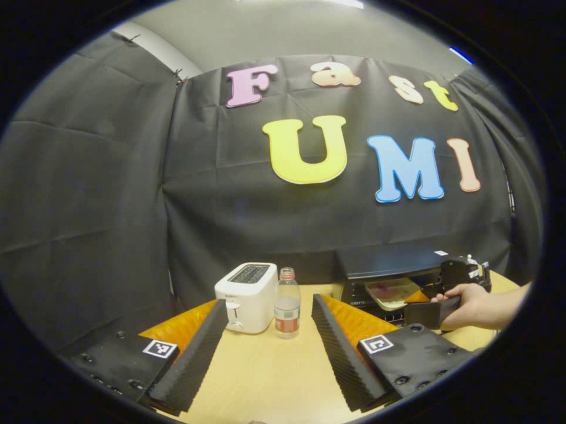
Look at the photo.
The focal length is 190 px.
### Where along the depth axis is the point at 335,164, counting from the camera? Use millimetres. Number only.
701

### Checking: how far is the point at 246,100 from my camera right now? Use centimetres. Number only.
77.0

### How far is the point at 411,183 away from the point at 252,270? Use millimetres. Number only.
739

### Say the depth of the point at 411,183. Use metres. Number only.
0.660

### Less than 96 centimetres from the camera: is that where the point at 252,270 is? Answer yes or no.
Yes

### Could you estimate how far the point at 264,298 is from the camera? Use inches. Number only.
16.5

